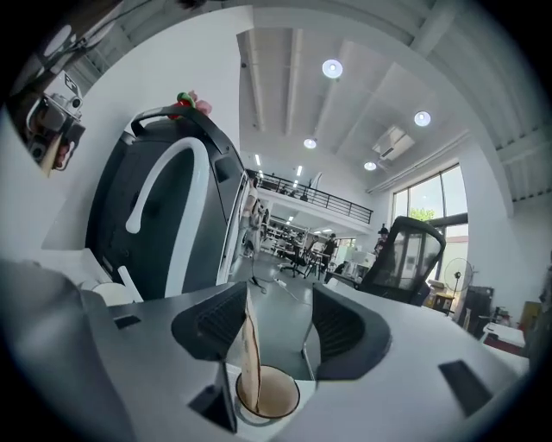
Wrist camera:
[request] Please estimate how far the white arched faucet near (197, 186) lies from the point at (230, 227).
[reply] The direct distance between the white arched faucet near (197, 186) and the point at (230, 227) works out to 1.8 ft.
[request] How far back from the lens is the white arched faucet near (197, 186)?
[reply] The white arched faucet near (197, 186) is at a depth of 0.4 ft.
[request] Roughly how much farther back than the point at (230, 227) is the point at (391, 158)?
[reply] Taking the point at (230, 227) as the reference, the point at (391, 158) is farther away by 11.4 ft.
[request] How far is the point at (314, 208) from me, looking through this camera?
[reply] The point at (314, 208) sits 19.5 ft from the camera.
